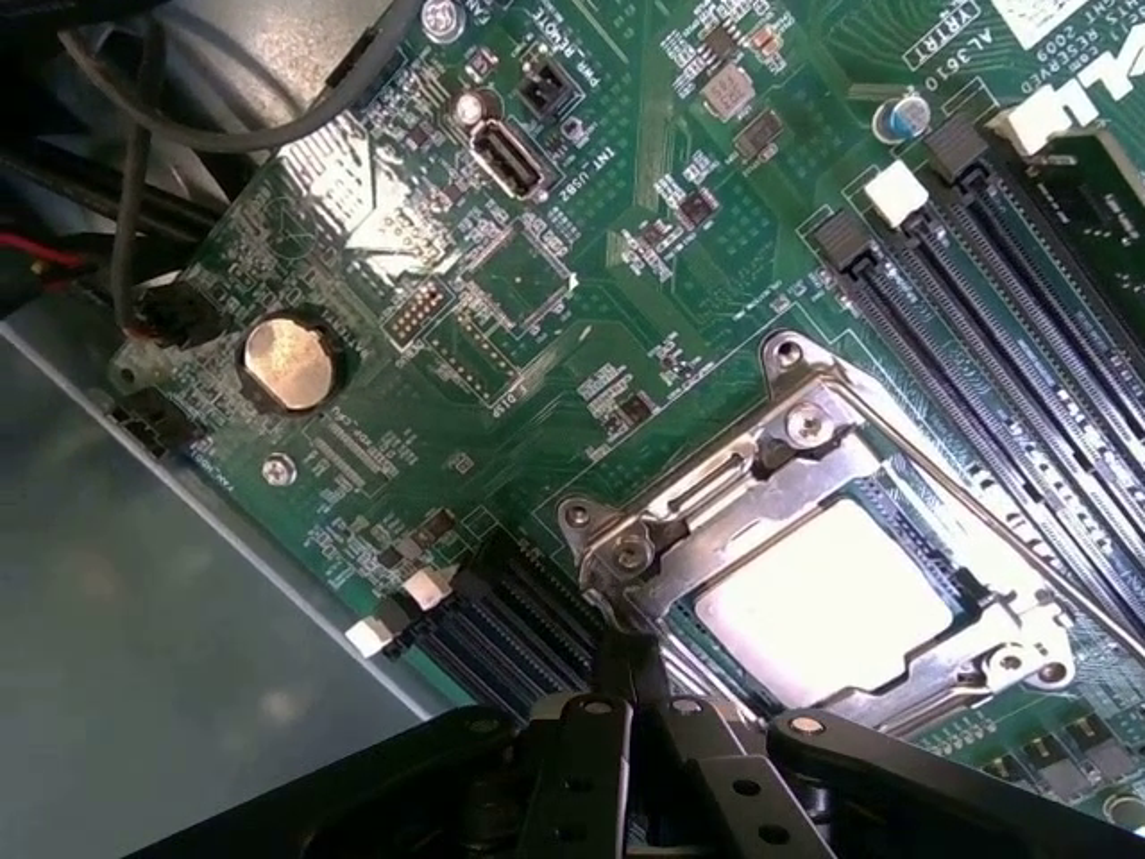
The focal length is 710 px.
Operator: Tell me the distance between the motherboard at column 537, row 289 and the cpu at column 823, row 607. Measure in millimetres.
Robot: 90
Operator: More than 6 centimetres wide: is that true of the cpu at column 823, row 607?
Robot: Nope.
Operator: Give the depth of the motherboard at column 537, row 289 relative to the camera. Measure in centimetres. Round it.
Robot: 14
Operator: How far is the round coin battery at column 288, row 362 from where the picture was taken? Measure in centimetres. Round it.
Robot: 15
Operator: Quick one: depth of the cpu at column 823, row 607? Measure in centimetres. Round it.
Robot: 15
